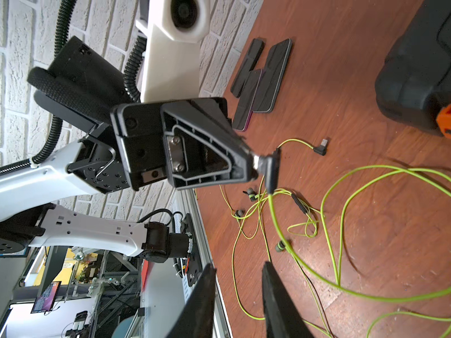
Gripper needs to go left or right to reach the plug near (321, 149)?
right
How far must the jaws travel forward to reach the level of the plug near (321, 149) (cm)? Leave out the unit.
19.0
